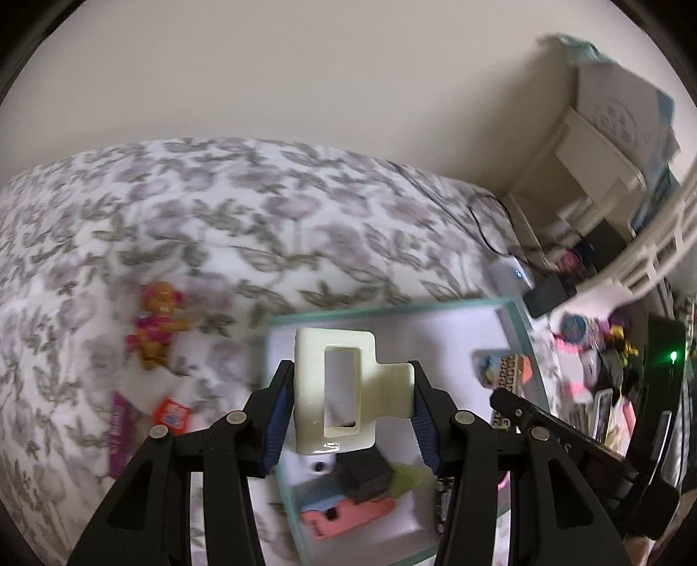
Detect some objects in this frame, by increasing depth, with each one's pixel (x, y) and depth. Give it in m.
red and white packet: [174, 411], 0.161 m
small toy figure: [160, 301], 0.182 m
white tray: [444, 338], 0.274 m
white electronic device: [510, 277], 0.320 m

